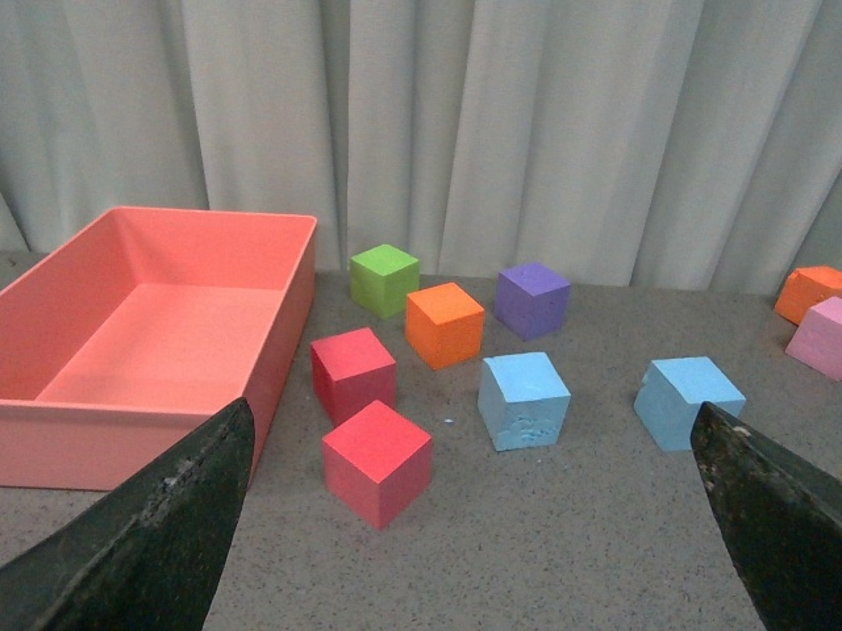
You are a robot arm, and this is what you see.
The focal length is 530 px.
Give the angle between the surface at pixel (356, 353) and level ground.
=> 1 degree
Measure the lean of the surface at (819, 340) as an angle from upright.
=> 2 degrees
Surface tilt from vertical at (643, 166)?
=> 1 degree
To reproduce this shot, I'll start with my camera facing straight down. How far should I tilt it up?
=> 57 degrees
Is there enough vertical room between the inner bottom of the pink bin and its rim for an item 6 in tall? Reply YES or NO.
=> NO
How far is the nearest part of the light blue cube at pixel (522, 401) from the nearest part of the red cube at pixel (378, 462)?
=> 3 in
